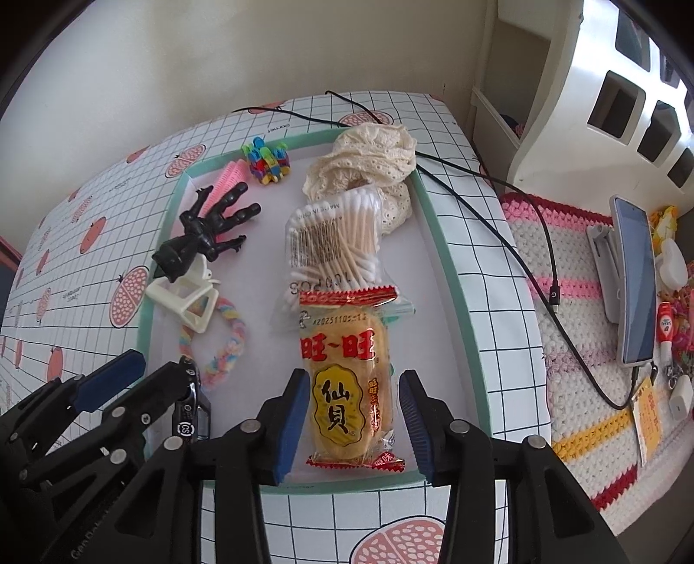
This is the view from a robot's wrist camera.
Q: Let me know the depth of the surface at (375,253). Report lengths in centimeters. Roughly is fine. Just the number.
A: 15
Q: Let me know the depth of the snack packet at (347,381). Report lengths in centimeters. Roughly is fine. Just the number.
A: 13
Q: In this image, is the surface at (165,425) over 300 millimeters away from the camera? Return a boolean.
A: false
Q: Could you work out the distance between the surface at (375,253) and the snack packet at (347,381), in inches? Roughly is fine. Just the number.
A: 3
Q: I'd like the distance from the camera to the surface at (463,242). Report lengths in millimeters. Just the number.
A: 202
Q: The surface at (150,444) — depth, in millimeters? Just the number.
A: 142
